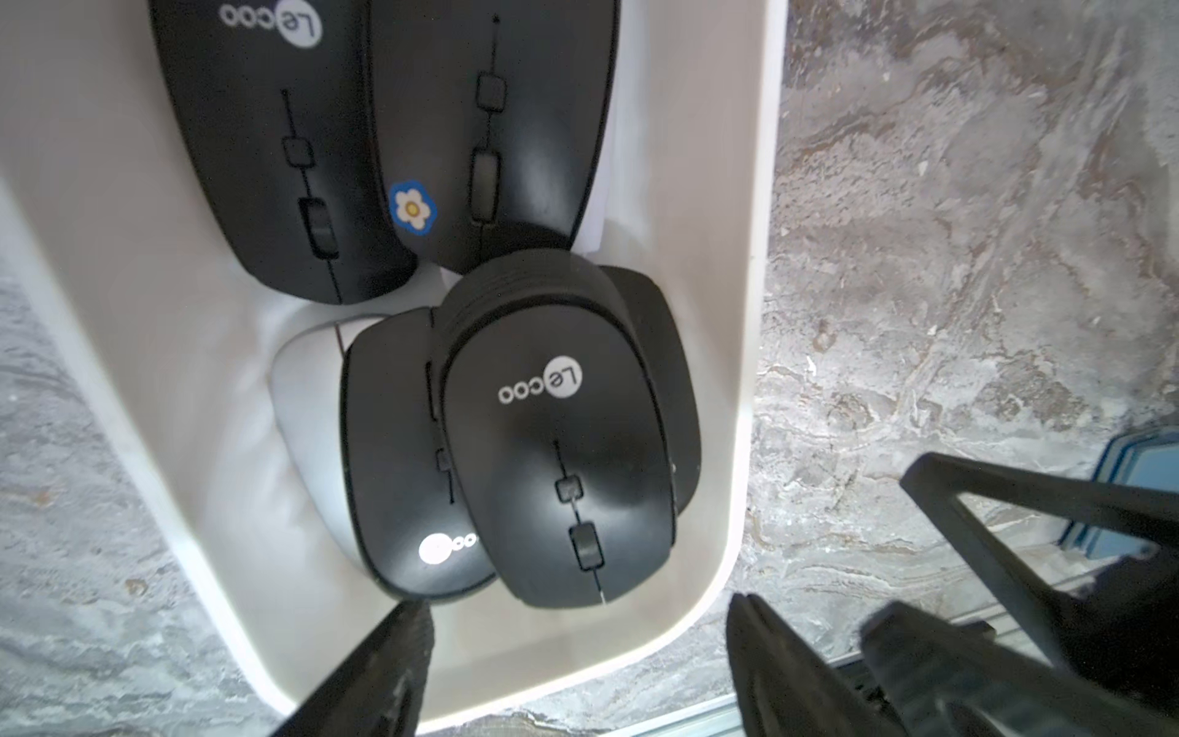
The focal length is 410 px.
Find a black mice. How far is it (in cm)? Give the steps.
Pixel: (489, 83)
Edges: (376, 136), (602, 136)
Size in pixels = 602 - 376 = 226 px
Actual size: about 5.2 cm
Distance from the camera = focal length * actual size / size in pixels = 410 * 5.2 / 226 = 9.4 cm
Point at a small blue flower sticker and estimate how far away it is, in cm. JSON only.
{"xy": [411, 206], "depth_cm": 10.0}
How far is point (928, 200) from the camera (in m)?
0.200
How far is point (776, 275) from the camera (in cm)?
19.2
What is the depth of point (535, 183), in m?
0.102
